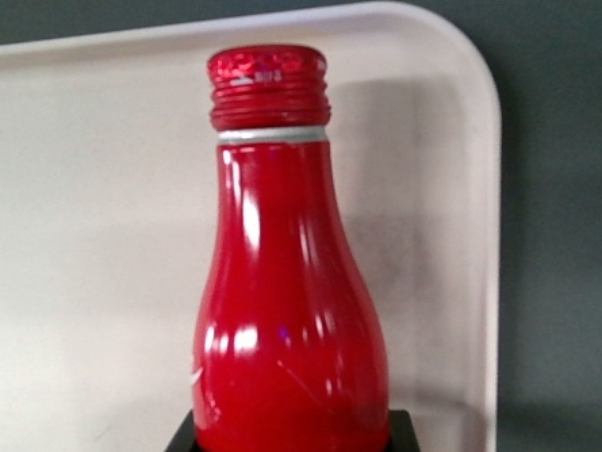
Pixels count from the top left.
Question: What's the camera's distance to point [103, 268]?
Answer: Point [103, 268] is at a depth of 7.4 in.

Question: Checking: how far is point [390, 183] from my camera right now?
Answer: Measured from the camera, point [390, 183] is 6.3 in away.

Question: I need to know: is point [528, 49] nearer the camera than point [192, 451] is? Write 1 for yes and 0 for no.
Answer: 0

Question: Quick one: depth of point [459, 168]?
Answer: The z-distance from the camera to point [459, 168] is 6.1 in.

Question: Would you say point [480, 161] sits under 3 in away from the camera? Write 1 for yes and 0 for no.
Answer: 0

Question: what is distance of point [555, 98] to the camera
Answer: In camera coordinates, point [555, 98] has a depth of 5.7 in.

